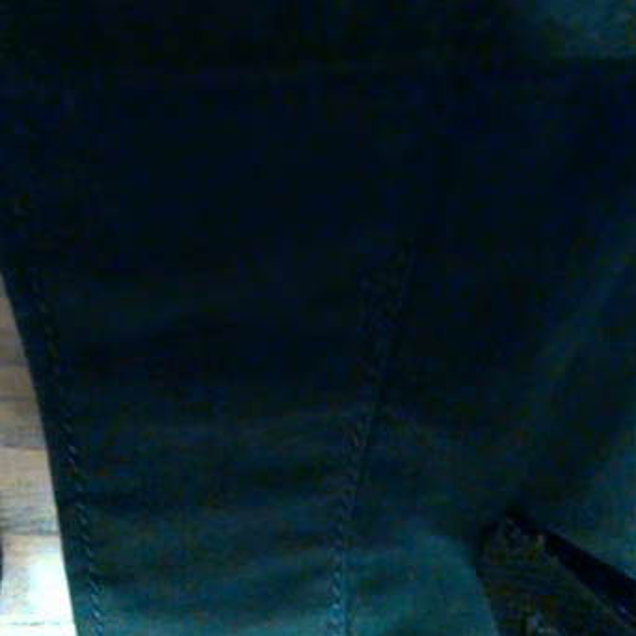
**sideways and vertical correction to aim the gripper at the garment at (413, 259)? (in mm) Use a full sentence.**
To aim the arm at the garment, jog it 26 millimeters right and 44 millimeters up.

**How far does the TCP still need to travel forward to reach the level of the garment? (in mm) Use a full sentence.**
The forward offset of the garment from the gripper's fingertips along the gripper's pointing direction is 13 millimeters.

